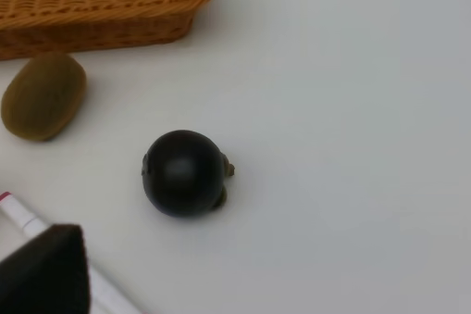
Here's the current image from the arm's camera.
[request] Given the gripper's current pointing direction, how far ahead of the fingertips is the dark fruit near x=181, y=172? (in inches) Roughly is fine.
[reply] roughly 9 inches
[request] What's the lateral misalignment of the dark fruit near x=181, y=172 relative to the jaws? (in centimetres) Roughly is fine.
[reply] left: 7 centimetres
